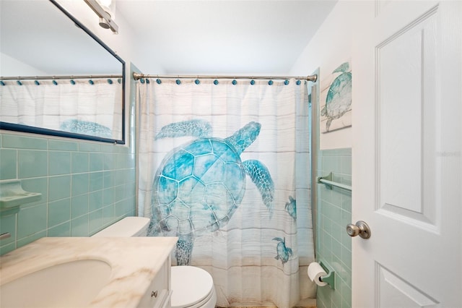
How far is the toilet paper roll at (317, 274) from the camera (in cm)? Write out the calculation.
Edges: (309, 264), (326, 285)
Physical span ≈ 19.1 cm
Span in the image = √((326 - 309)² + (285 - 264)²) = 27 px
Focal length ≈ 170 px
Distance from the camera = focal length · physical span / span in the image = 170 · 19.1 / 27 = 120.3 cm
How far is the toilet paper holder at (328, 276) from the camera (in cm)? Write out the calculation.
Edges: (320, 260), (334, 289)
Physical span ≈ 21.8 cm
Span in the image = √((334 - 320)² + (289 - 260)²) = 32 px
Distance from the camera = focal length · physical span / span in the image = 170 · 21.8 / 32 = 115.8 cm
